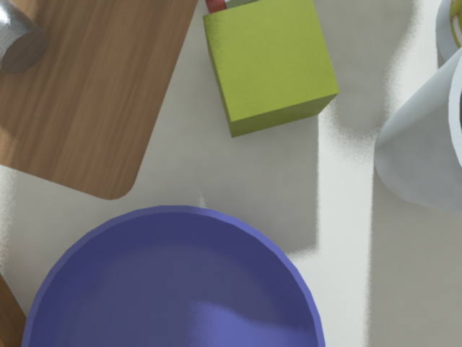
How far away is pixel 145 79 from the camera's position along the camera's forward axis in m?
0.23

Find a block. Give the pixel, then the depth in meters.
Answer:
[269, 63], 0.183 meters

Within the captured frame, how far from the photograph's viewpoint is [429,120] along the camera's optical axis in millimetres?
141

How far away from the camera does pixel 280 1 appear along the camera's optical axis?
7.27 inches

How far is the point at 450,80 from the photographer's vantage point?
0.419 feet

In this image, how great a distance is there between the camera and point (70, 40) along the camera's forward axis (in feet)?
0.75

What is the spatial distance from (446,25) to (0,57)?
209 mm

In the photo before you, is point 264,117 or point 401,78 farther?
point 401,78

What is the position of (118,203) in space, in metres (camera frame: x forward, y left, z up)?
(0.224, 0.056, -0.015)

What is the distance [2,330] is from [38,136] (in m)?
0.09

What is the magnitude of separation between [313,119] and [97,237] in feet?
0.39

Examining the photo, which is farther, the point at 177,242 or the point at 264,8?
the point at 177,242

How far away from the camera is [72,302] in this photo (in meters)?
0.20

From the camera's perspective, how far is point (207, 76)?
0.23m

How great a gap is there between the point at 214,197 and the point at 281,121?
5.0cm

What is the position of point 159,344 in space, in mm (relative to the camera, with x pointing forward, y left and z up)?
(216, 34, -81)

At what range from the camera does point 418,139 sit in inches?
6.03
